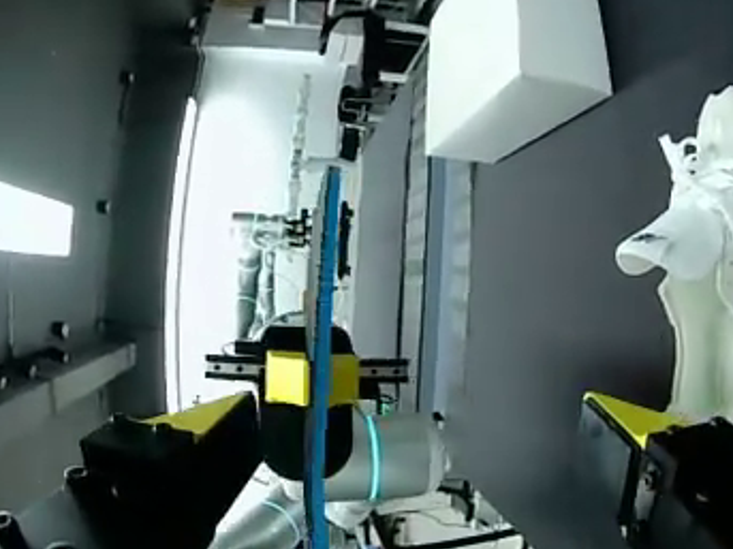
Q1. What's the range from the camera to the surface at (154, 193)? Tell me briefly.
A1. It's roughly 4.44 meters from the lens.

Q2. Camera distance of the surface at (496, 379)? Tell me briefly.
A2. 0.80 meters or so.

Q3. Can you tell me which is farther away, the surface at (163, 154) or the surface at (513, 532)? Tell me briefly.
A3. The surface at (163, 154) is the farther one.

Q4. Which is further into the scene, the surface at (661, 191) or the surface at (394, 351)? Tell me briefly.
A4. That's the surface at (394, 351).

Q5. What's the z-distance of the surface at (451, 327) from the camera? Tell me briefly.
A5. About 1.06 meters from the camera.

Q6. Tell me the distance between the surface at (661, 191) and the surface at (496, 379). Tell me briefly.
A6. approx 0.50 meters

